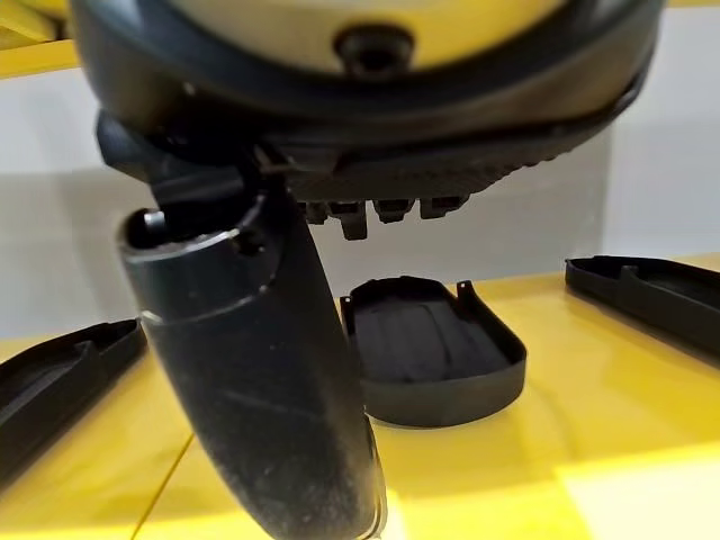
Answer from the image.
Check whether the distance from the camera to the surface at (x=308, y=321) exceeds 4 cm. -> yes
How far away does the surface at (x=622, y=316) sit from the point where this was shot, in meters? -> approx. 0.375 m
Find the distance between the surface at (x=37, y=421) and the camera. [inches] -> approx. 10.2 in
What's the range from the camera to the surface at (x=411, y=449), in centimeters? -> approx. 24.1 cm
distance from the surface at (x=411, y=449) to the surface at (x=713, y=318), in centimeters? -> approx. 26.8 cm
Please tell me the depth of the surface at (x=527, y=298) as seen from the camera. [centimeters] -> approx. 45.9 cm
